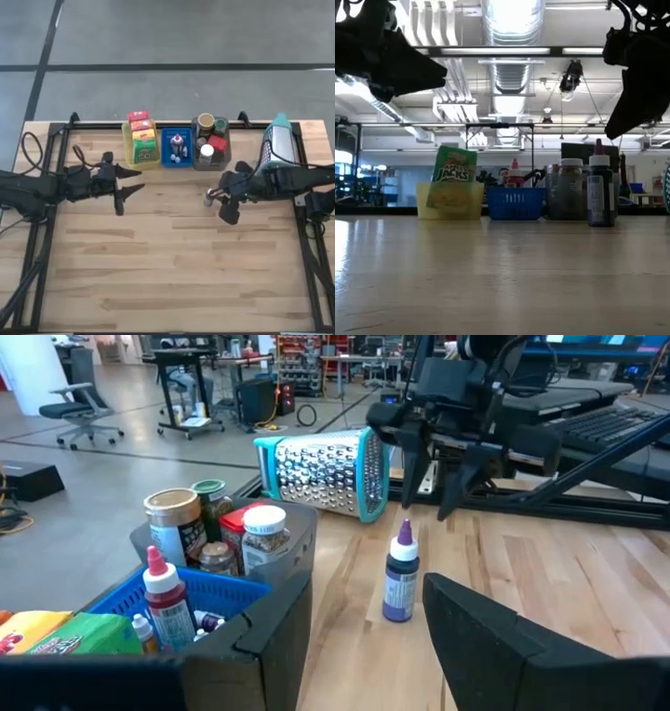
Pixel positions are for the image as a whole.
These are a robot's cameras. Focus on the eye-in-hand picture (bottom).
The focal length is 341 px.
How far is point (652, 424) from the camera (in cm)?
51.8
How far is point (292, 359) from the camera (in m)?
4.793
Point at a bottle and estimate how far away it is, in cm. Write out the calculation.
Location: (399, 583)
Opposite edges: (385, 569), (416, 572)
Apparent size = √((416 - 385)² + (572 - 569)²) = 31 px
True size ≈ 3.2 cm
Distance from the camera = focal length · true size / apparent size = 341 · 3.2 / 31 = 35.2 cm
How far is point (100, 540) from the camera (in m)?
2.101
